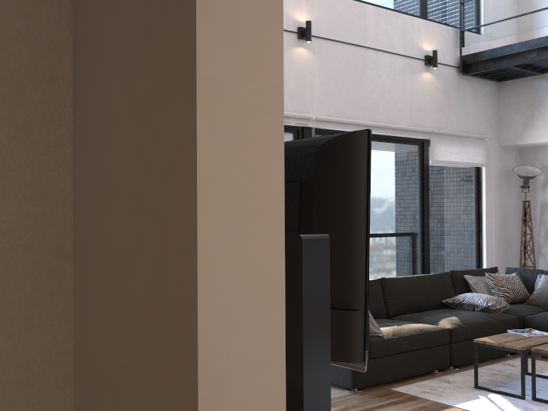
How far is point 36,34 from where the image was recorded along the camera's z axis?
42.1 inches

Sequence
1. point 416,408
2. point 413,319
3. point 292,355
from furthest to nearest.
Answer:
point 413,319 → point 416,408 → point 292,355

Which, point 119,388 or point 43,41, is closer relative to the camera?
point 119,388

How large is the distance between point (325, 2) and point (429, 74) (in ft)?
4.98

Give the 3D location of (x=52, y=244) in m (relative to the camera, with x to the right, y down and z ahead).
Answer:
(-0.35, 0.06, 1.08)

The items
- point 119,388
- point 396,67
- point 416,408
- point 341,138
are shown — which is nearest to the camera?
point 119,388

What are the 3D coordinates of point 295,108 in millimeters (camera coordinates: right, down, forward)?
(188, -857, 5892)

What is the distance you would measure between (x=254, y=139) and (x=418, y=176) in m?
6.34

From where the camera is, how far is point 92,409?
3.37 feet

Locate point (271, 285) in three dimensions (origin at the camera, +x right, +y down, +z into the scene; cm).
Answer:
(0, 10, 84)

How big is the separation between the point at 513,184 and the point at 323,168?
6.31 metres

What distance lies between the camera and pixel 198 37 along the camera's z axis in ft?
2.56

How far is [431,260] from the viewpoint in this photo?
7073 mm

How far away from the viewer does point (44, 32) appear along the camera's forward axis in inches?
42.4

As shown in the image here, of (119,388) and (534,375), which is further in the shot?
(534,375)

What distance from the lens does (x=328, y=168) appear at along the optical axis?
2.13 meters

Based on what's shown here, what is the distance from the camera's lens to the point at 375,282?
229 inches

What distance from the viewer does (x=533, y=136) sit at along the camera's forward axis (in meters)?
7.34

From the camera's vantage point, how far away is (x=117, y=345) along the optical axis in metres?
0.96

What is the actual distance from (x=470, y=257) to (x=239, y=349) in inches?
278

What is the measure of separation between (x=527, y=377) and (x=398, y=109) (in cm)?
293

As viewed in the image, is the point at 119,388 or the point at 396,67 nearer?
the point at 119,388

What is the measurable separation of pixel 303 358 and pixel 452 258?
625 centimetres
